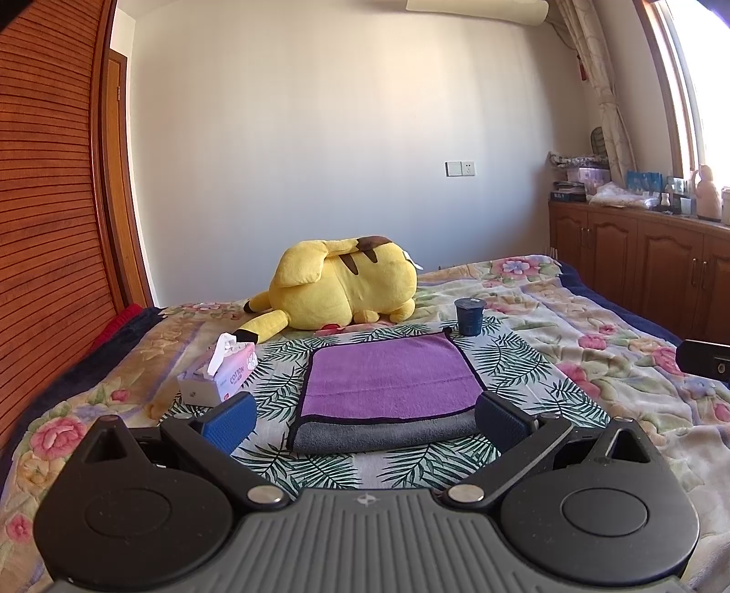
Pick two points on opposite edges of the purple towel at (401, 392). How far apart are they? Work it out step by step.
Actual size ~ 29.2 cm
Edges: (298, 406), (481, 382)
Size in the image = sqrt((481 - 298)**2 + (406 - 382)**2) = 185 px
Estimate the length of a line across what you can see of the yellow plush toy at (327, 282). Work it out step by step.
Actual size ~ 22.3 cm
Edges: (321, 239), (333, 324)
Size in the image = sqrt((333 - 321)**2 + (324 - 239)**2) = 86 px
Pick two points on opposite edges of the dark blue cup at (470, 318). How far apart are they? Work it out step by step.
Actual size ~ 8.2 cm
Edges: (470, 298), (470, 336)
Size in the image = 336 - 298 = 38 px
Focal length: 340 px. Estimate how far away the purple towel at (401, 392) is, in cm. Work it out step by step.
Distance from the camera = focal length * actual size / size in the image = 340 * 29.2 / 185 = 53.7 cm
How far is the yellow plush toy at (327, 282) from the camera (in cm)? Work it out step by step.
Distance from the camera = focal length * actual size / size in the image = 340 * 22.3 / 86 = 88.2 cm
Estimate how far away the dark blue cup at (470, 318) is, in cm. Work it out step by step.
Distance from the camera = focal length * actual size / size in the image = 340 * 8.2 / 38 = 73.4 cm
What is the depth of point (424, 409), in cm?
47.1
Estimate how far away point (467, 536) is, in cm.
4.8
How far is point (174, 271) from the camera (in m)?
1.829
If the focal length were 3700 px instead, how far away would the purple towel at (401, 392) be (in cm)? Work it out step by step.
Distance from the camera = focal length * actual size / size in the image = 3700 * 29.2 / 185 = 584.0 cm
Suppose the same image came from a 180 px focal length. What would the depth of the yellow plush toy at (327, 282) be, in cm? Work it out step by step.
Distance from the camera = focal length * actual size / size in the image = 180 * 22.3 / 86 = 46.7 cm
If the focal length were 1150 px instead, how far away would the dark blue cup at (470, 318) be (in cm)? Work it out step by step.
Distance from the camera = focal length * actual size / size in the image = 1150 * 8.2 / 38 = 248.2 cm
